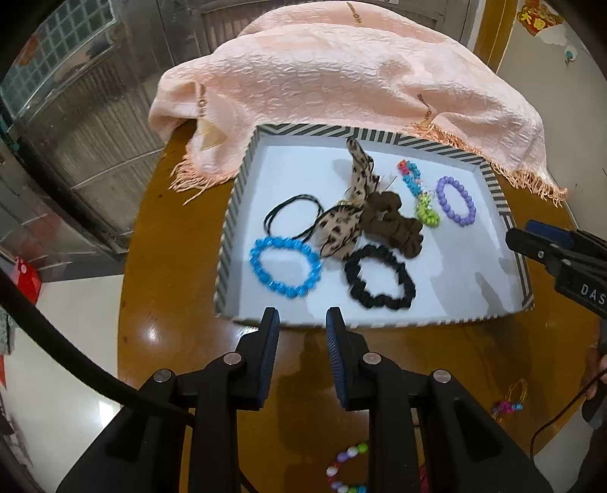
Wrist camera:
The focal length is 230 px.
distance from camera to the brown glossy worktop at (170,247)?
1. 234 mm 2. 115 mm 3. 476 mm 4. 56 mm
1

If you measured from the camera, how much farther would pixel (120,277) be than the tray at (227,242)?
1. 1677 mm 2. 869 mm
2

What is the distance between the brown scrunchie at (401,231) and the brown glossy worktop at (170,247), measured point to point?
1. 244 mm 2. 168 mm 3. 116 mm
1

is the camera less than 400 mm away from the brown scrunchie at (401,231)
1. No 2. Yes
2

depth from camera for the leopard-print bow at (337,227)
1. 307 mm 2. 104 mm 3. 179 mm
3

